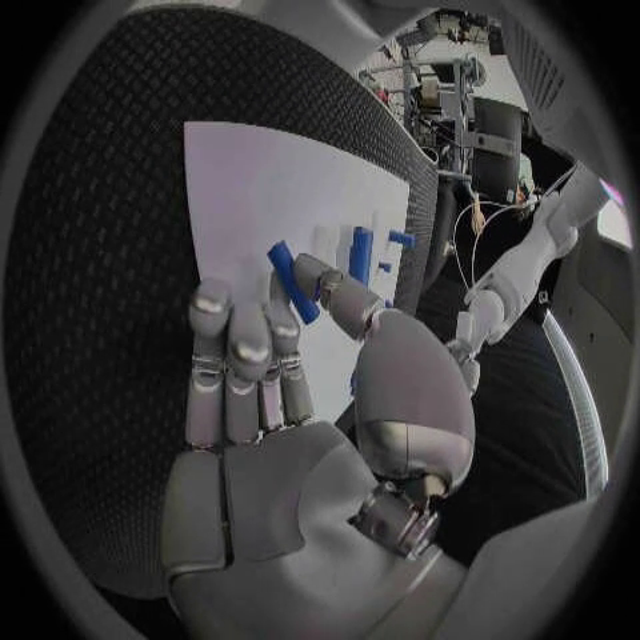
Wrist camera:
Comparing how far point (327, 132) and point (291, 139) are from the camera, the nearer is point (291, 139).
From where the picture was taken, point (319, 392) is about 269 mm away.
Along the camera's viewing axis, point (398, 220) is 295 mm out.
The depth at point (416, 291) is 594 mm.
The distance from the camera to point (391, 174) is 249 mm.
From the look of it, point (219, 134) is 81 mm from the camera.
The actual distance between point (391, 174) and point (327, 132) is close to 167 mm.
